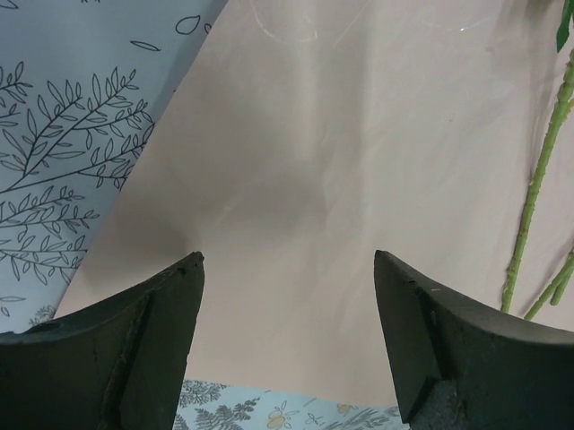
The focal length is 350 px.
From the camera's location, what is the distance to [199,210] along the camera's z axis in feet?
0.48

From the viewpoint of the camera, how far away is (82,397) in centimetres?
6.4

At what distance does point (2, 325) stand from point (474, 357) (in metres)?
0.17

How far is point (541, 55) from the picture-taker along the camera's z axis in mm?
170

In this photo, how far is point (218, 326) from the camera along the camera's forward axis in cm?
18.2

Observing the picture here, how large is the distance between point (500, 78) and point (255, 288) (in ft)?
0.52

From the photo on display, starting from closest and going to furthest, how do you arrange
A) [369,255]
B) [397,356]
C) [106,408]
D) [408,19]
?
[106,408], [397,356], [408,19], [369,255]

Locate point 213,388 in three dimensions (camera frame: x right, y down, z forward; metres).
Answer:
(-0.047, 0.101, 0.205)

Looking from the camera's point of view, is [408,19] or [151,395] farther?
[408,19]

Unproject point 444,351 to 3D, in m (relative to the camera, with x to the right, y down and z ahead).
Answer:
(0.036, 0.032, 0.082)

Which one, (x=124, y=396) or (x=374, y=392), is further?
(x=374, y=392)

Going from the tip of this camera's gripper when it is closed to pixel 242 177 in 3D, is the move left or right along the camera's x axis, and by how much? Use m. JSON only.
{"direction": "left", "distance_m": 0.019}

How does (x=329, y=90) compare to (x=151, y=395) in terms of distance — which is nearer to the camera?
(x=151, y=395)

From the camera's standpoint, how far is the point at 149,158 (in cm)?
12.9

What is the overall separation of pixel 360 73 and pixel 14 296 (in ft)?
0.53

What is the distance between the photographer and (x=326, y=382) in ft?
0.80

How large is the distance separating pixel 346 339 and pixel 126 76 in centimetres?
19.2

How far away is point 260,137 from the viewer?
0.14 metres

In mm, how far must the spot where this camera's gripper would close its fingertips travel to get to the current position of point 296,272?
35

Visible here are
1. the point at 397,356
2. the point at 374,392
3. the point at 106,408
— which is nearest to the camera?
the point at 106,408

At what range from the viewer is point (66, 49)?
0.10m

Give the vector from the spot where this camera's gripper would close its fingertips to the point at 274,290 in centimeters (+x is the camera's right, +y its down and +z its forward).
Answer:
(-0.7, 1.9, 3.5)

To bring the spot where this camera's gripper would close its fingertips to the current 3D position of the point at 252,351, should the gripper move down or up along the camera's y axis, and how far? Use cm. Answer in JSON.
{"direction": "down", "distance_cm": 5.8}

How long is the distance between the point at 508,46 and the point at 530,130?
55mm

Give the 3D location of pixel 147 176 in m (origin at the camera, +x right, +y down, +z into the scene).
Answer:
(-0.055, -0.015, 0.132)

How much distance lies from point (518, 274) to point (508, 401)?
246 mm

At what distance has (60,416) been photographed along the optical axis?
0.06m
